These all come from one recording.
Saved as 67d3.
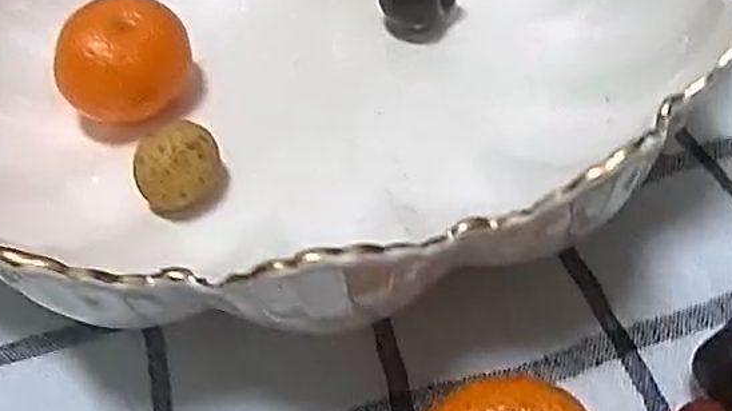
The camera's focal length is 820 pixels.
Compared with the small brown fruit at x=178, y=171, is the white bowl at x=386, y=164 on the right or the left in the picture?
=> right
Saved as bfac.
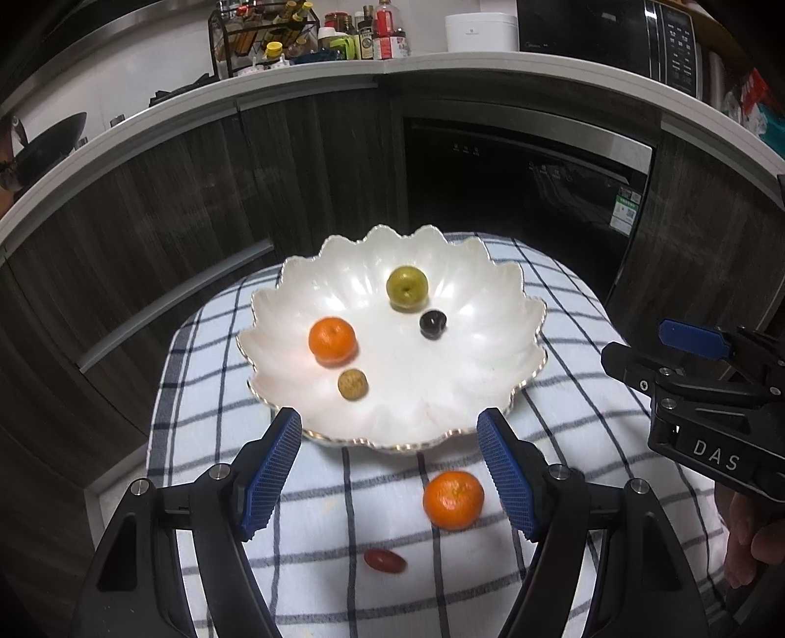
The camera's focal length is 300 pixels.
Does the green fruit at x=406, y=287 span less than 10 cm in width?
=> yes
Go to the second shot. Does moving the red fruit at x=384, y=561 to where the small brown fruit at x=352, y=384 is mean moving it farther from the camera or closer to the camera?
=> farther
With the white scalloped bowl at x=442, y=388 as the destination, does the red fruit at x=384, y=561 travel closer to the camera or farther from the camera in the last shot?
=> farther
